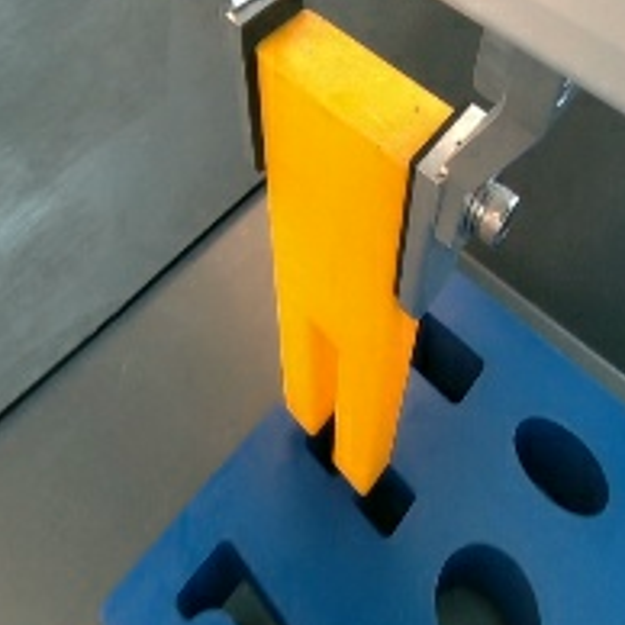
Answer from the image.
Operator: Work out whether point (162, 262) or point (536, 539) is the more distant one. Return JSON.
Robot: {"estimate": "point (162, 262)"}
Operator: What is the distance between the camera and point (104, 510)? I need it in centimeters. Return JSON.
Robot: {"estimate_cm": 28.7}
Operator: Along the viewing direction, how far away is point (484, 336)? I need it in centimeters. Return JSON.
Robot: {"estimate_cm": 26.9}
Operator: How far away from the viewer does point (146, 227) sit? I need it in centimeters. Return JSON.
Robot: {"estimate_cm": 36.0}
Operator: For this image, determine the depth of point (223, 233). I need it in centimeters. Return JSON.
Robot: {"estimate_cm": 38.3}
